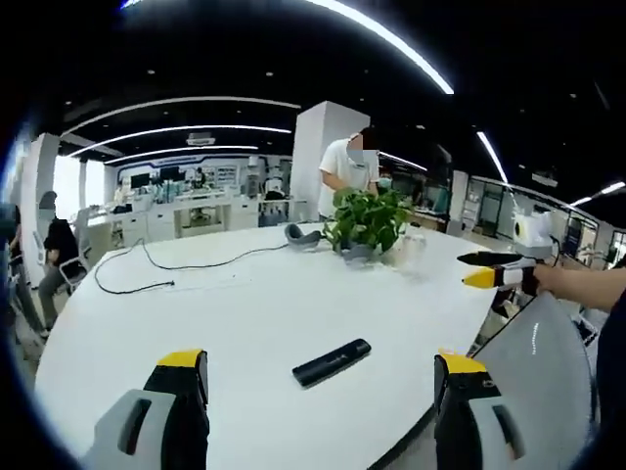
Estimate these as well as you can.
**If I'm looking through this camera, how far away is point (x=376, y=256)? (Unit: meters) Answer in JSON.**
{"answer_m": 0.813}

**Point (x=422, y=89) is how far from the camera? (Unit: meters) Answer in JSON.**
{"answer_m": 1.905}

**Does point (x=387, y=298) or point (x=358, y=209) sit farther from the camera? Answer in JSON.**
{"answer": "point (x=358, y=209)"}

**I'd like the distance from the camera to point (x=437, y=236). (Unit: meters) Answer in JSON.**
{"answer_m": 1.376}

